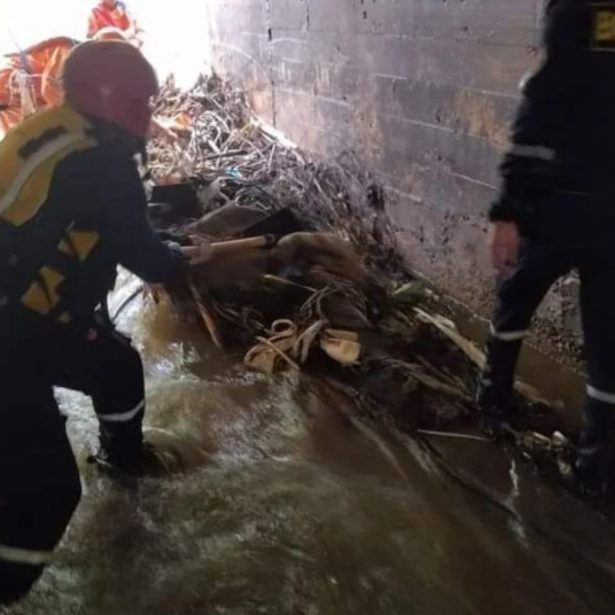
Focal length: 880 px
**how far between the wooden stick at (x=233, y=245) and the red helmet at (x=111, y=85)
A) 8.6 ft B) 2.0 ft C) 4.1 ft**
C) 4.1 ft

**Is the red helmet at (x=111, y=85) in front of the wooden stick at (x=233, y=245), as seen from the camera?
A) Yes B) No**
A) Yes

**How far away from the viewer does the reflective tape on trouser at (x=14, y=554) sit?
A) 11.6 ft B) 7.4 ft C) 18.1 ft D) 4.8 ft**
B) 7.4 ft

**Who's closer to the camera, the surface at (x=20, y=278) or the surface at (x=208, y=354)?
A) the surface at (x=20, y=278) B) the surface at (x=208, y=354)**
A) the surface at (x=20, y=278)

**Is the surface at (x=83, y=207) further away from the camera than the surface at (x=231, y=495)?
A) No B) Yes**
A) No

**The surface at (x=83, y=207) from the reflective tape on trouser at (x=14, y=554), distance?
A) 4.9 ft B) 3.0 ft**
B) 3.0 ft

